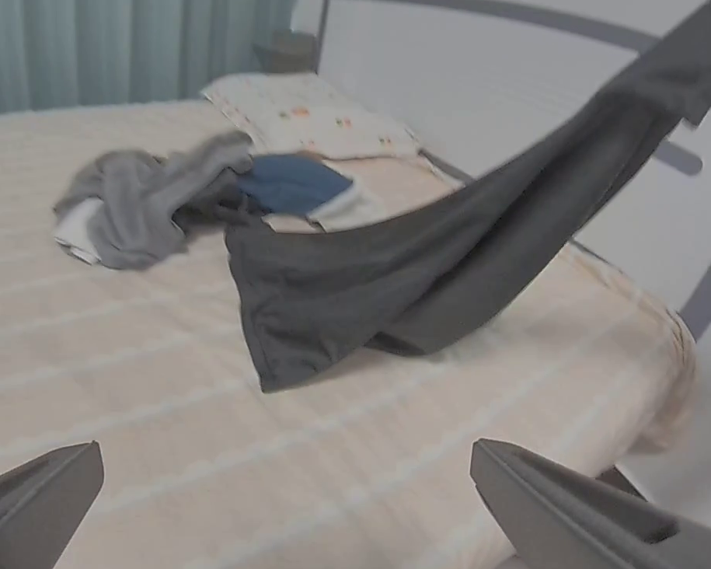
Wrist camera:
Q1. What is the depth value of the spot at (427, 274), in centimeters?
A1. 36.9 cm

Q2. What is the depth value of the spot at (155, 393), in centimeters?
A2. 35.3 cm

Q3. What is the depth value of the spot at (275, 93), in centimeters?
A3. 107.5 cm

Q4. What is the depth value of the spot at (346, 552), in centimeters?
A4. 28.6 cm

Q5. What is the depth value of the spot at (383, 498), in centimeters?
A5. 33.1 cm

Q6. What is the depth value of the spot at (1, 384), in centimeters?
A6. 29.5 cm

Q7. Camera-to-spot at (622, 355) range, in centimeters?
A7. 56.7 cm

